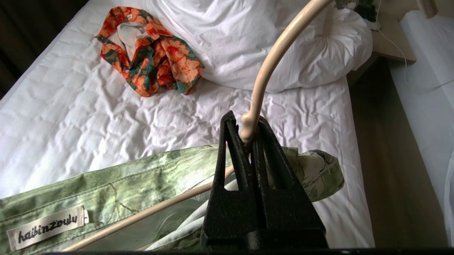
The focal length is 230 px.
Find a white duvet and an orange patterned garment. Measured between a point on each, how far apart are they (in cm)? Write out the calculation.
White duvet: pixel (81, 126), depth ≈ 68.1 cm
Orange patterned garment: pixel (161, 64), depth ≈ 74.2 cm
Gap in the image plane ≈ 30.1 cm
Depth gap = 74.2 - 68.1 = 6.1 cm
Total distance = √(gap in the image plane² + depth gap²) = √(30.1² + 6.1²) = 30.7 cm
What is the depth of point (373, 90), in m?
1.73
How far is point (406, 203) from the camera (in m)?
1.30
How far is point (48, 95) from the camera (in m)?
0.72
